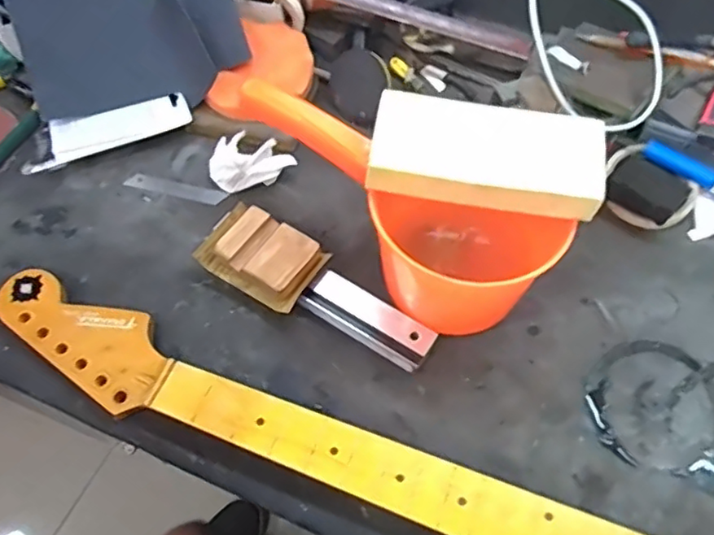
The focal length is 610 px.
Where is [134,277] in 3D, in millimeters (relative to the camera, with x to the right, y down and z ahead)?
(-207, 9, 574)

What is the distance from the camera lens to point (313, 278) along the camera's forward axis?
1.788 ft

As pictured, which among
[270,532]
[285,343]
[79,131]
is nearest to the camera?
[285,343]

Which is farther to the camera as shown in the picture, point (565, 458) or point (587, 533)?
point (565, 458)

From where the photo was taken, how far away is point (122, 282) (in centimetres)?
57.3

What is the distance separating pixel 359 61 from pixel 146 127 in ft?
0.766

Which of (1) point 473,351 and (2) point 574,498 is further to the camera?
(1) point 473,351

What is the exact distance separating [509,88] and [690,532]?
41.3 centimetres

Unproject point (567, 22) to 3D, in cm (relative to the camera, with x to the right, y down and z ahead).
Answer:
(23.4, -27.4, 67.3)

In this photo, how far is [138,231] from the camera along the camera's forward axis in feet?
1.970

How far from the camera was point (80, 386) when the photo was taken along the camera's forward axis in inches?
20.21

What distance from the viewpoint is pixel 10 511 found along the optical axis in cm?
122.6

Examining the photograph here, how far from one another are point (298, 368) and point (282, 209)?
171 millimetres

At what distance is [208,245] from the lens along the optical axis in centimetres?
55.5

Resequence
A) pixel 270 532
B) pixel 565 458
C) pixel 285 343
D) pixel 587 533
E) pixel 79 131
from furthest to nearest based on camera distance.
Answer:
1. pixel 270 532
2. pixel 79 131
3. pixel 285 343
4. pixel 565 458
5. pixel 587 533

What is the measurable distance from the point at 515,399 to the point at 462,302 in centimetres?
9.3

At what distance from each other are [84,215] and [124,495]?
81.0cm

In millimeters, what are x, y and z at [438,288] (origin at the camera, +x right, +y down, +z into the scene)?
(69, 18, 515)

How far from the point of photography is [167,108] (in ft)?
2.139

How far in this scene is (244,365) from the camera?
1.743 feet

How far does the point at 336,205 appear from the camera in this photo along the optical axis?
595mm

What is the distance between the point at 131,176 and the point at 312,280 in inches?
9.24
